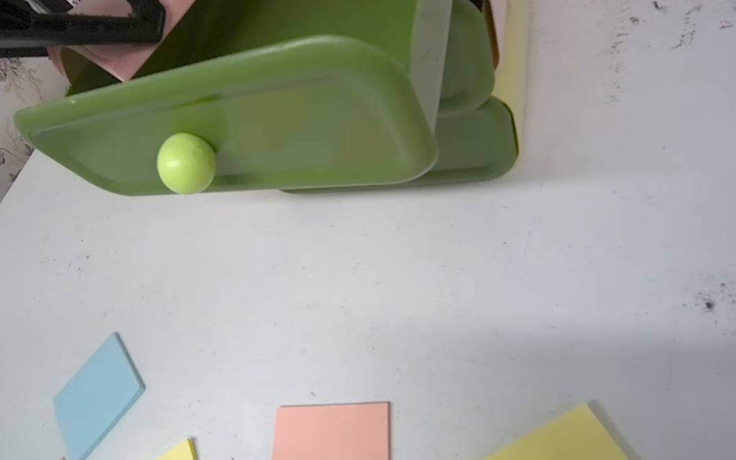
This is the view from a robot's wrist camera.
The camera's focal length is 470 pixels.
Depth check: which is nearer the camera, pixel 373,64 or pixel 238,228? -> pixel 373,64
What's the distance between pixel 55,217 and pixel 373,64 in cm? Number only. -> 58.2
Tell me the distance between pixel 607,23 and pixel 536,408. Measure in cm. Number only. -> 27.9
Which object lies further away from the lens, pixel 625,294 or pixel 607,23? -> pixel 607,23
